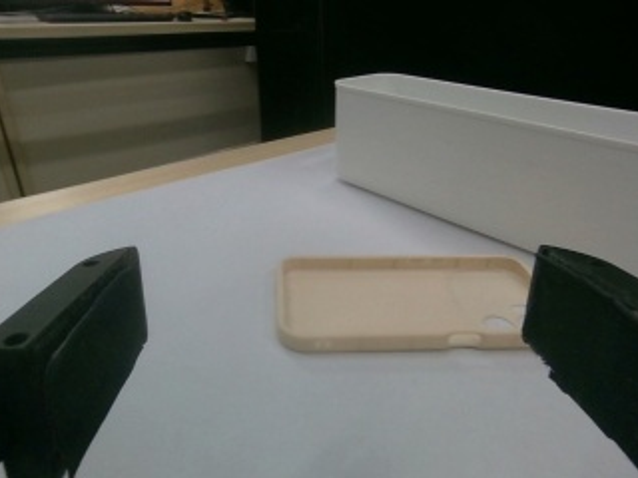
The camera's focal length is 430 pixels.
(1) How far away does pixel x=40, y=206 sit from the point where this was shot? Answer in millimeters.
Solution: Pixel x=40, y=206 sits about 394 mm away.
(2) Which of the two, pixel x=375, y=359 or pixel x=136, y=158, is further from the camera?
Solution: The farther one is pixel x=136, y=158.
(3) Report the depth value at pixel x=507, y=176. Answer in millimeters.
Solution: About 319 mm from the camera.
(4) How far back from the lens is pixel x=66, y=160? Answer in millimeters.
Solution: Looks like 1345 mm.
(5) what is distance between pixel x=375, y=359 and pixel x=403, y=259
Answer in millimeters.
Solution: I'd say 90 mm.
